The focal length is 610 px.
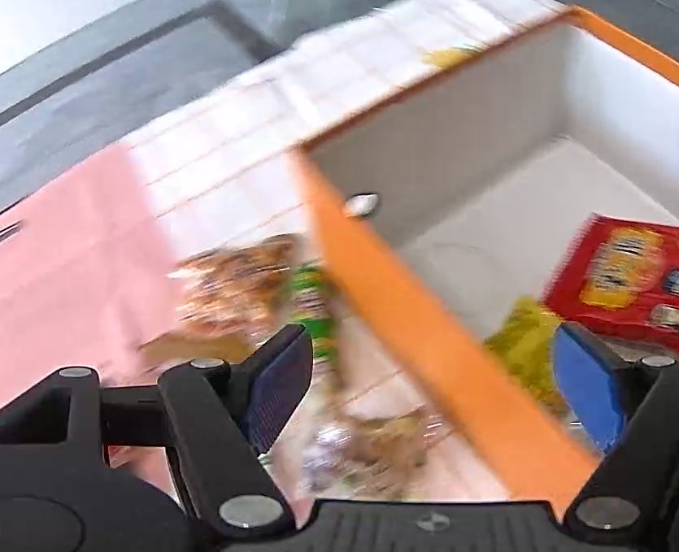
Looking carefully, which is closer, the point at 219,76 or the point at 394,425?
the point at 394,425

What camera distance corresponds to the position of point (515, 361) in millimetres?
306

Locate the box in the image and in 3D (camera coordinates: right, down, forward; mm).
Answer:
(397, 274), at (21, -1, 226)

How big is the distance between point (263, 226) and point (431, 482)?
0.659ft

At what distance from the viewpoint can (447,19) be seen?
0.516 m

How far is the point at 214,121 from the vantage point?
1.566 ft

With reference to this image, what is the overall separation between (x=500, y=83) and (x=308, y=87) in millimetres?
192

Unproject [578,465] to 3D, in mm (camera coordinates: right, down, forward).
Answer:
(71, 61, 172)

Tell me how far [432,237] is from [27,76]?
1.415 metres

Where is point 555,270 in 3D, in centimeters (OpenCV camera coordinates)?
(12.9, -0.2, 34.9)

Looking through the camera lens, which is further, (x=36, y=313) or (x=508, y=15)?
(x=508, y=15)

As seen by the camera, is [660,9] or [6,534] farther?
[660,9]

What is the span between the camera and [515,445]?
0.217 m

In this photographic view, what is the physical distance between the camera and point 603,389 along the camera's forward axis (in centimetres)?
10.5

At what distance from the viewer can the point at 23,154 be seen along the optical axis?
1190 mm

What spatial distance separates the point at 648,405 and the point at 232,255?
31.5cm

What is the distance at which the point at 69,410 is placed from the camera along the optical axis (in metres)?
0.090

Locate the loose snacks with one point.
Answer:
[241, 289]

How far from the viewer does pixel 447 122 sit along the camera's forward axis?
339 millimetres
